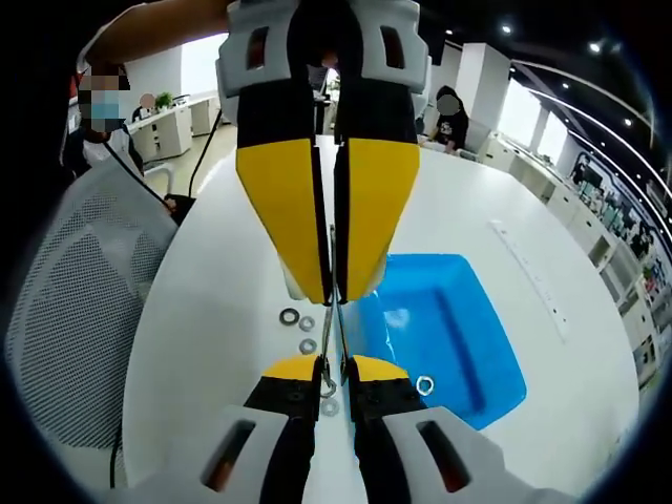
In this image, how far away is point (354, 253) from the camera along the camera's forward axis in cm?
6.2

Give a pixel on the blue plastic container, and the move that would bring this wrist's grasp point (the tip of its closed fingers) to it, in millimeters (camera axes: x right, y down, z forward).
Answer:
[462,337], offset (126, 22, 70)

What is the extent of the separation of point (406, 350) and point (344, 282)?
6.25 inches

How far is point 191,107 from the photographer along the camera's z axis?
2.484 m

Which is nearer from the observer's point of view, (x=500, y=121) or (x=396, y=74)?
(x=396, y=74)

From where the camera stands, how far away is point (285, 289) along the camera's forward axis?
225 mm

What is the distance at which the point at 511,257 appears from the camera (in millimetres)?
315

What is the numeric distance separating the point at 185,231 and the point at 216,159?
2601 millimetres

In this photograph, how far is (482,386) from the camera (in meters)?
0.154

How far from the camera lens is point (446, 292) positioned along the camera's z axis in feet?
0.761

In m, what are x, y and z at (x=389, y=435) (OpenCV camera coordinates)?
(0.015, 0.052, 0.048)

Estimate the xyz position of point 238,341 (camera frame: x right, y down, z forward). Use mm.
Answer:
(-90, 77, 177)

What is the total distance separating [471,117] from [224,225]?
169.44 inches

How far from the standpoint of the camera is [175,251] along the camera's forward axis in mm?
240

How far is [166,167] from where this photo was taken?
28.70 inches

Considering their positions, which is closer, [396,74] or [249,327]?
[396,74]

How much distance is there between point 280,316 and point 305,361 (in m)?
0.113

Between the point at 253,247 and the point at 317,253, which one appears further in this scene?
the point at 253,247

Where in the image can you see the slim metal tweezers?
(329, 315)
